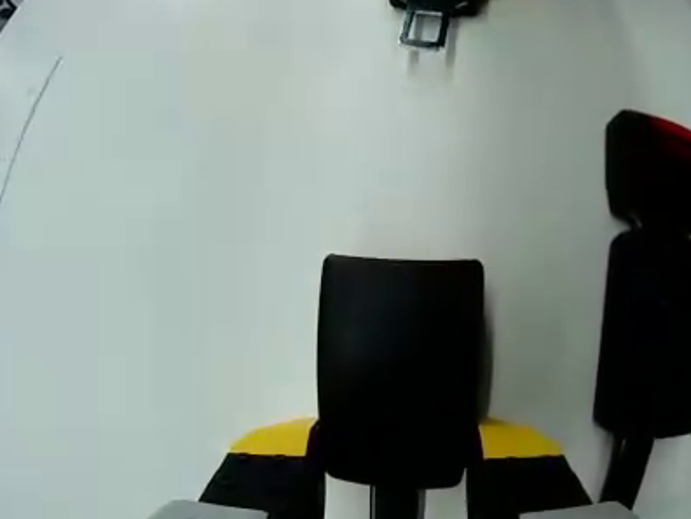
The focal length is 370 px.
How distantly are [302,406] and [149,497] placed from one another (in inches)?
4.08

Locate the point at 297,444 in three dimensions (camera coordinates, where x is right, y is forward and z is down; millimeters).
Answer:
(-14, 88, 48)

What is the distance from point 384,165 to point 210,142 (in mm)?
86

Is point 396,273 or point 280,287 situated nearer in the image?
point 396,273

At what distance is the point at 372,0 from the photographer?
16.8 centimetres

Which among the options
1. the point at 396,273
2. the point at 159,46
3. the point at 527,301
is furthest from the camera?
the point at 159,46

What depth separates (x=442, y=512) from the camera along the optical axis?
115 mm

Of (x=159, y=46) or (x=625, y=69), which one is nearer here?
(x=625, y=69)

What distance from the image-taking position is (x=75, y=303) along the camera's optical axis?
164mm

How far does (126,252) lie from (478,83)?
0.187 m

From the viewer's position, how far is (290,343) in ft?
0.455

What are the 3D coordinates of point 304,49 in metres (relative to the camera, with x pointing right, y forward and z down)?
(-0.024, 0.167, -0.106)

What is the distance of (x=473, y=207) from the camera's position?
0.446 ft

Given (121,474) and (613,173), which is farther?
(121,474)

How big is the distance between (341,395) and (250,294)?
2.44 inches

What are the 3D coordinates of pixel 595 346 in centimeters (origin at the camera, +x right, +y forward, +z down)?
(9.5, 11.6, 3.5)

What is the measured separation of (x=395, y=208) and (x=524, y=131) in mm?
66

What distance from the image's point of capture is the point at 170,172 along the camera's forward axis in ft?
0.546

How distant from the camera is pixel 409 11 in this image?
0.522ft

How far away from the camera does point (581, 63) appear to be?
139 mm

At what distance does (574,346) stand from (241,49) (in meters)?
0.216

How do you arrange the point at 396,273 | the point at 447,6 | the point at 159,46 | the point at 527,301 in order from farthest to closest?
1. the point at 159,46
2. the point at 447,6
3. the point at 527,301
4. the point at 396,273

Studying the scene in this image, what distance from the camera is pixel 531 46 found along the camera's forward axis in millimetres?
146
